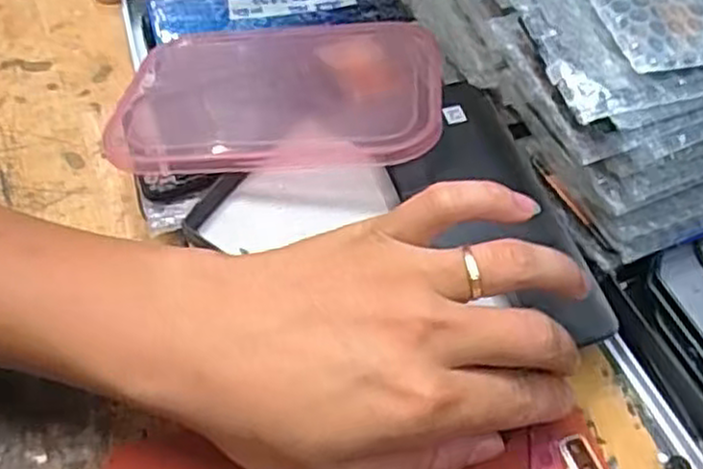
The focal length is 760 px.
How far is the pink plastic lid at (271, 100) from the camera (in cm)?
41.5
